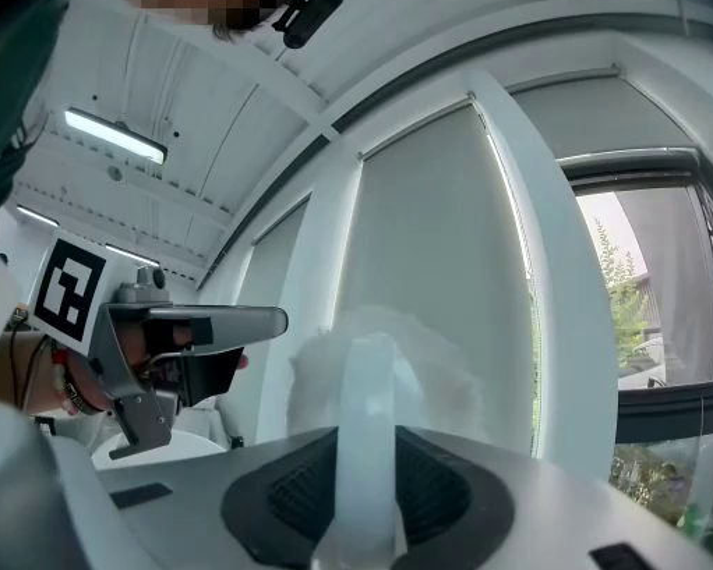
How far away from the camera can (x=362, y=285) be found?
2.829 ft

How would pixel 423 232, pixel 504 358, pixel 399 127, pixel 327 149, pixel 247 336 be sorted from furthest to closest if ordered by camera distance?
pixel 327 149, pixel 399 127, pixel 423 232, pixel 504 358, pixel 247 336

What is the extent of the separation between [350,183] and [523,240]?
0.993 metres

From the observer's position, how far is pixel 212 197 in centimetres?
217.7

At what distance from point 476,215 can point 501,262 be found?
199 millimetres

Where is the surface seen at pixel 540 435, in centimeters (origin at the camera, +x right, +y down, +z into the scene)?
(35.8, 28.0, 25.7)

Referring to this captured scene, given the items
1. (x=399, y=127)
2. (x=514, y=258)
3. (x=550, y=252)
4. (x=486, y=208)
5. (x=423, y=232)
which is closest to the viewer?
(x=550, y=252)

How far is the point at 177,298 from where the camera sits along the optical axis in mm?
4265

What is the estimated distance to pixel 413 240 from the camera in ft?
2.502

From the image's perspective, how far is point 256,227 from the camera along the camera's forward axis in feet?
7.465

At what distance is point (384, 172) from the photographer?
109.1cm

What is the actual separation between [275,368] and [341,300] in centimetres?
39.5

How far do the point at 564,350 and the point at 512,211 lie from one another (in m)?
0.469

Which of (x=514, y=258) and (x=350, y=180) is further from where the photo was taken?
(x=350, y=180)

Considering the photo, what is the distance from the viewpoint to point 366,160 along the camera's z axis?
4.241ft

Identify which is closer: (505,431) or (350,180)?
(505,431)

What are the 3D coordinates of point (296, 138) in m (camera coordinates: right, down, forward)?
(-0.427, -1.039, 1.372)

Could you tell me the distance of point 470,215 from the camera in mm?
630

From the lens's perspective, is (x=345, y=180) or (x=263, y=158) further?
(x=263, y=158)

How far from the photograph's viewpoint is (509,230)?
518 mm

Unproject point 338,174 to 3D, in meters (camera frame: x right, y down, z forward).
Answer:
(-0.107, -0.626, 1.165)

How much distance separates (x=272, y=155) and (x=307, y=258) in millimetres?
1337

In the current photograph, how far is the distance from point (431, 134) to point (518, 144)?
67.9cm
